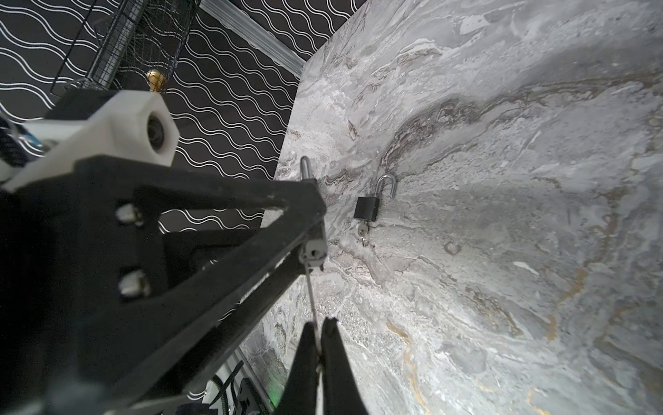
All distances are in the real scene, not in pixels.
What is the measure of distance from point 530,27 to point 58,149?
33.8 cm

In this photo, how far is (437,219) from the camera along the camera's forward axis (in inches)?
8.87

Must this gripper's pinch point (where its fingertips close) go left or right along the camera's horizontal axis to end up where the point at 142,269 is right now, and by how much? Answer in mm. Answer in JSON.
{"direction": "left", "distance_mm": 47}

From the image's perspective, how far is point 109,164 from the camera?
0.237 ft

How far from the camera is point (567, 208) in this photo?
6.11 inches

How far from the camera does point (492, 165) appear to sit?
0.653 ft

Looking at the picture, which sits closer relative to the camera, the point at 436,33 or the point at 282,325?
the point at 436,33

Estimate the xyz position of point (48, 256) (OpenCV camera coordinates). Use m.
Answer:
(-0.073, 0.014, 0.063)

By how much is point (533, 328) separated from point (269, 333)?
0.37m

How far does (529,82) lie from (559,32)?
1.54 inches

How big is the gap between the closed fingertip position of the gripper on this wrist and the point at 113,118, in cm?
13.3

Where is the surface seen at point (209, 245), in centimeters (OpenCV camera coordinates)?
(-5.3, 2.0, 11.2)

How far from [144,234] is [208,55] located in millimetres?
678

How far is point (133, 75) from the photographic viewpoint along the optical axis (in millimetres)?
501

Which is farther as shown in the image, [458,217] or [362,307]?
[362,307]

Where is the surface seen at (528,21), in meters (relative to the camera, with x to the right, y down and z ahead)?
(0.189, -0.153, 0.210)

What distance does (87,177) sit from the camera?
0.07 meters

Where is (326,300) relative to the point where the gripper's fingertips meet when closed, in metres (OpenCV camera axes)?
(0.010, 0.075, 0.222)

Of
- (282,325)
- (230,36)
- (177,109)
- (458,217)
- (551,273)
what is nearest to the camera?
(551,273)

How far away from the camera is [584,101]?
16.4cm

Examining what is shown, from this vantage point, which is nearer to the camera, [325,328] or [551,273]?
[325,328]

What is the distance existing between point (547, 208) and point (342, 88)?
1.238 feet

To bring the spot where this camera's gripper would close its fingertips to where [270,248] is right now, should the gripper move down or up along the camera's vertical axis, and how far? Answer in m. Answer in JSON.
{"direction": "up", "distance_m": 0.036}

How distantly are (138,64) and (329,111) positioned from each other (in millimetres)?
432

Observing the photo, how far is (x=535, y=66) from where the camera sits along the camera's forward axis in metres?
0.20

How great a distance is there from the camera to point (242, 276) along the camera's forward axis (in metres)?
0.07

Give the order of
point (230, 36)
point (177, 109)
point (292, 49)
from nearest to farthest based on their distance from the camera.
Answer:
point (177, 109), point (230, 36), point (292, 49)
